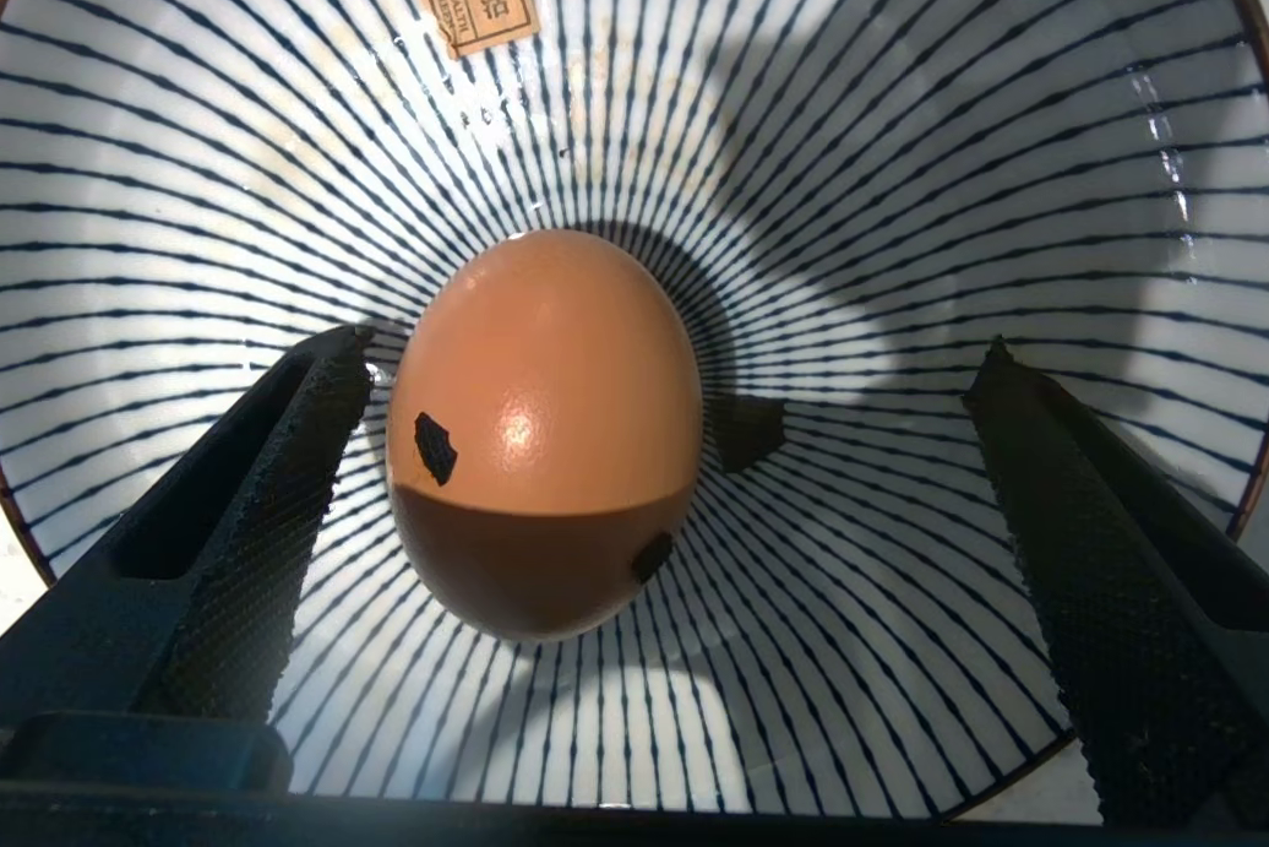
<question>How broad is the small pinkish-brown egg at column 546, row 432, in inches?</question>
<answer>Around 1.5 in, I'd say.</answer>
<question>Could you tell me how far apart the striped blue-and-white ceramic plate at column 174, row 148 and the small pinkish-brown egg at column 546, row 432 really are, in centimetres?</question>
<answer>Somewhere around 7.2 cm.</answer>
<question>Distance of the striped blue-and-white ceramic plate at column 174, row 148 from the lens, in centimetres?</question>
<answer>It's about 11.1 cm away.</answer>
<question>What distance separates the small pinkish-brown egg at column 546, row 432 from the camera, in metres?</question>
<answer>0.087 m or so.</answer>
